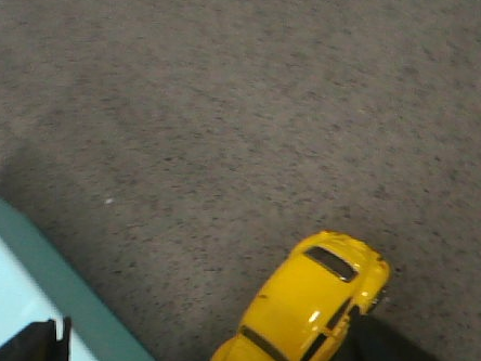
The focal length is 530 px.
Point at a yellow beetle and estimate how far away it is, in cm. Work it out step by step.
Pixel: (333, 279)
Edges: (254, 297), (333, 353)
Span in the image = sqrt((333 - 254)**2 + (353 - 297)**2) = 97 px
True span ~ 4.4 cm
Distance = focal length * true span / span in the image = 530 * 4.4 / 97 = 24.0 cm
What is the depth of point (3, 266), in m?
0.376
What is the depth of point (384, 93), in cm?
31.0
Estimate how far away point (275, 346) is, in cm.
24.4
